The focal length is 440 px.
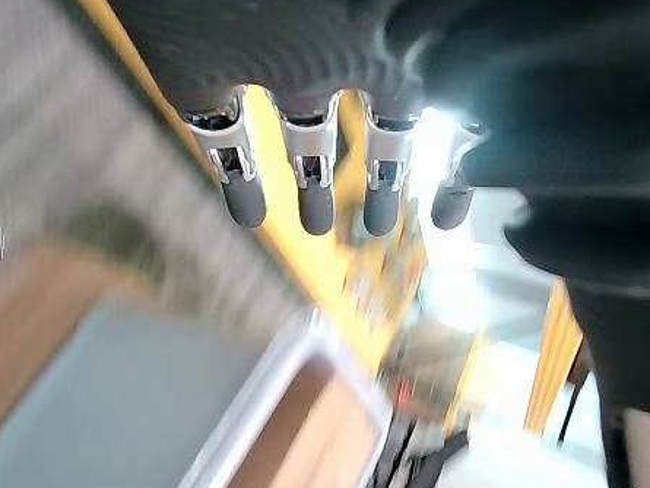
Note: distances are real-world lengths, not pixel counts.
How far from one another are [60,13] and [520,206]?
2.300 feet

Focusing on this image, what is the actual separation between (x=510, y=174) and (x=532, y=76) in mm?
15

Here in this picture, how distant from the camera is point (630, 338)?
7.6cm

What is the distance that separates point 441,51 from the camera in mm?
69

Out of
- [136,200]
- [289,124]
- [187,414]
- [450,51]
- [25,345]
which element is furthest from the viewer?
[136,200]

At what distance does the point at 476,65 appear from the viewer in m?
0.066

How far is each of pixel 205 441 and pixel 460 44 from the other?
14.52 inches

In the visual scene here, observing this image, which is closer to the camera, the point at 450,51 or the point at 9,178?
the point at 450,51

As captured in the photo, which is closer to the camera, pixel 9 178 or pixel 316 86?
pixel 316 86

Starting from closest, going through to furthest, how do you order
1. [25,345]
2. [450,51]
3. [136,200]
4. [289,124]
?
[450,51]
[289,124]
[25,345]
[136,200]

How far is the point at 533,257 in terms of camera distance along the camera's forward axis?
8.1cm

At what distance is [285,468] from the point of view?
374 mm

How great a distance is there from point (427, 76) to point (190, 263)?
0.828 meters

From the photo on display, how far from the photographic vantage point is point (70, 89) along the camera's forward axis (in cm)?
63.7

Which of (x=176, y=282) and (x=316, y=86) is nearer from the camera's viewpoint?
(x=316, y=86)

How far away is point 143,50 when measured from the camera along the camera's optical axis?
0.086 metres

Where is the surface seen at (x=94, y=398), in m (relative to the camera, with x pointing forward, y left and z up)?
(0.452, 0.237, -0.159)

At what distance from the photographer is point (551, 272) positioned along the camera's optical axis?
80 mm

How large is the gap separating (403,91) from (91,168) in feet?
2.276

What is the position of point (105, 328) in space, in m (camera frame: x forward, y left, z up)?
(0.518, 0.252, -0.099)

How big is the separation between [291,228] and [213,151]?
669mm

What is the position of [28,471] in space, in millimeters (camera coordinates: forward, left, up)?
(423, 288, -222)

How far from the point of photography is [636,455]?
92 mm
